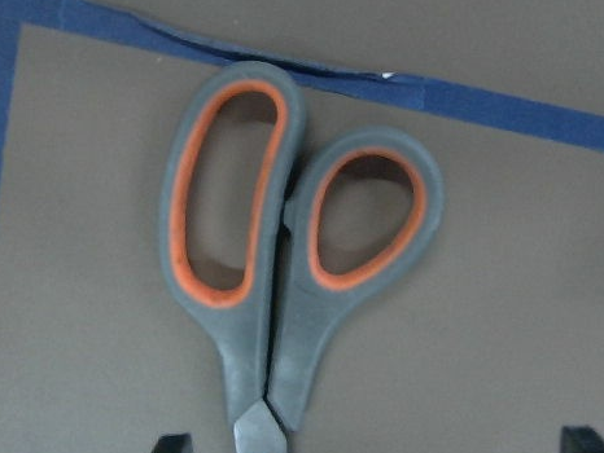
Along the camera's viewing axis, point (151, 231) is 18cm out.
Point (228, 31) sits 17cm from the camera.
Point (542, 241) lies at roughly 18cm from the camera.
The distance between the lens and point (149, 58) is 17cm.
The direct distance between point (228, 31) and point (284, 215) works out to 5cm.
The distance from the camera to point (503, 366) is 19cm.
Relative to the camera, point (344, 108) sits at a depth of 17cm.
